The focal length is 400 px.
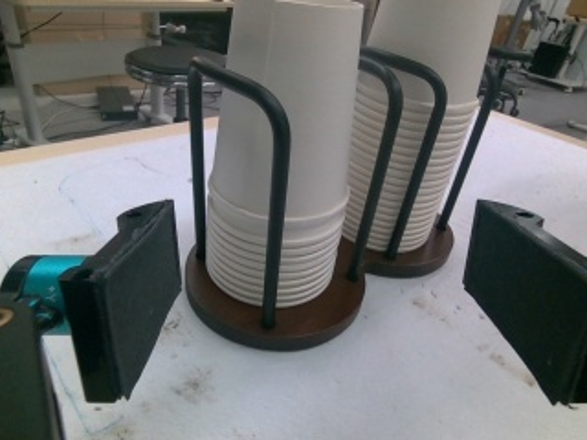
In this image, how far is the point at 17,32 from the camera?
54.53 inches

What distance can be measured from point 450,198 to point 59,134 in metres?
1.945

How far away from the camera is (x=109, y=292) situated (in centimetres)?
6.9

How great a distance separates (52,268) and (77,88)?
2.517m

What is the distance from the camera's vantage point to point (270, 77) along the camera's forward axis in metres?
0.157

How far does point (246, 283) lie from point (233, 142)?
74mm

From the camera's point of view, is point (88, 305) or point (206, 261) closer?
point (88, 305)

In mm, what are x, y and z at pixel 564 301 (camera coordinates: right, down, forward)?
(48, 15, 71)

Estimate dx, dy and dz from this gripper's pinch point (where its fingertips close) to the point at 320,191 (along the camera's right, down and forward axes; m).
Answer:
(0.004, -0.015, 0.074)

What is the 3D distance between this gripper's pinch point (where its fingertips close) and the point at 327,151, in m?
0.074

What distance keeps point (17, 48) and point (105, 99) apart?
2.236 feet

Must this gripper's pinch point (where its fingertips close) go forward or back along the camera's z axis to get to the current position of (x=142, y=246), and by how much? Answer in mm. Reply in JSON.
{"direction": "back", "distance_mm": 30}

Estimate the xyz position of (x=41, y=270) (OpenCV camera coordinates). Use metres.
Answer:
(-0.049, 0.010, 0.076)

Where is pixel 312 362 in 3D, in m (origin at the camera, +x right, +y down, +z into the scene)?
(0.010, 0.072, 0.201)

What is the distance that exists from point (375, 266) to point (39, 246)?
214 mm

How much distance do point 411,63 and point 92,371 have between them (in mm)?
193

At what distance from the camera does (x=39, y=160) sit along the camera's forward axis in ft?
1.112

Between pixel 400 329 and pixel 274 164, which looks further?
pixel 400 329

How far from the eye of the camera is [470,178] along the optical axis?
415 millimetres

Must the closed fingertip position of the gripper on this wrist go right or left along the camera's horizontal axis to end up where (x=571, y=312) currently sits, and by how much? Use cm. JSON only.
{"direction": "right", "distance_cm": 4.0}

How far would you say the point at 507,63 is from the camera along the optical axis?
9.885 feet

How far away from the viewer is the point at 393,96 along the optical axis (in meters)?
0.185

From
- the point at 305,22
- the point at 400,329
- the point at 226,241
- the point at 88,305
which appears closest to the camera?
the point at 88,305

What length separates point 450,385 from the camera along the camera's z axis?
0.657 ft

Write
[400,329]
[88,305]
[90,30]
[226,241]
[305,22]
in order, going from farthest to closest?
[90,30] → [400,329] → [226,241] → [305,22] → [88,305]

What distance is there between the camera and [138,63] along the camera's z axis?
1099 millimetres

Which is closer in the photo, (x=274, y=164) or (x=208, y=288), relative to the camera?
(x=274, y=164)
